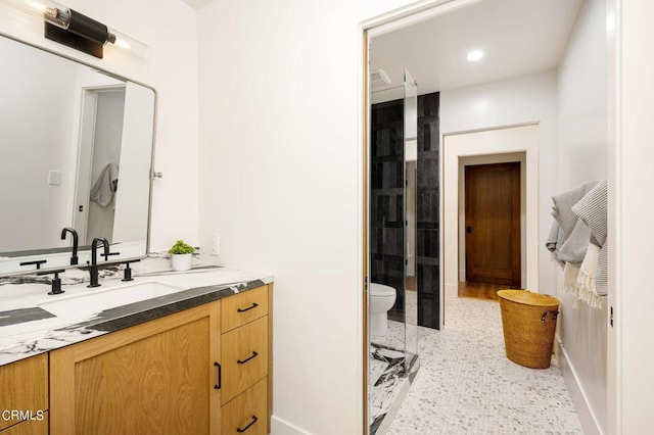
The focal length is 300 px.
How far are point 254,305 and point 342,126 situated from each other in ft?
3.27

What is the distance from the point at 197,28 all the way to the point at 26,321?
1892mm

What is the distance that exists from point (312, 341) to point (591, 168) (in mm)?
1764

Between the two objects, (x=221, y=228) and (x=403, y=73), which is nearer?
(x=221, y=228)

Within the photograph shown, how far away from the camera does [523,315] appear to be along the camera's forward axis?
2.30 metres

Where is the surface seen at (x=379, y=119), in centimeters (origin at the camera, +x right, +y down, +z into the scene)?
(43, -79, 239)

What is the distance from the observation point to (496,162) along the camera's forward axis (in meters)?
4.76

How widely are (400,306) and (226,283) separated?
1665mm

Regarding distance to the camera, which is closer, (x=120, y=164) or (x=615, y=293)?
(x=615, y=293)

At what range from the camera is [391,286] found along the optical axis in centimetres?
256

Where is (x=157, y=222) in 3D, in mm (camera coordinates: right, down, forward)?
(-1017, 28, 1775)

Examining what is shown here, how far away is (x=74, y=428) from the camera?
881mm

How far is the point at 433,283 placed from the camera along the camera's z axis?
3.15 metres

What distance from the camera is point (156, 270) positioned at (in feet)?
5.79

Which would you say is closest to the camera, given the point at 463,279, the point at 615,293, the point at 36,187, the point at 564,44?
the point at 615,293

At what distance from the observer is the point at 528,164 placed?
342cm

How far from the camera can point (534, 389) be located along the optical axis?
207cm

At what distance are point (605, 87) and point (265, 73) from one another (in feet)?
5.61

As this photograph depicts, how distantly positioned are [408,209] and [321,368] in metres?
1.54

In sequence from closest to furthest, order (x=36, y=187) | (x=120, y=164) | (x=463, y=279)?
(x=36, y=187)
(x=120, y=164)
(x=463, y=279)

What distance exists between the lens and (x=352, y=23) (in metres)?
1.38

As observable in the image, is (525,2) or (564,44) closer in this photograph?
(525,2)

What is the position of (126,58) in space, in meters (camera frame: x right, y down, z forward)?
(-1.09, -0.86, 1.60)
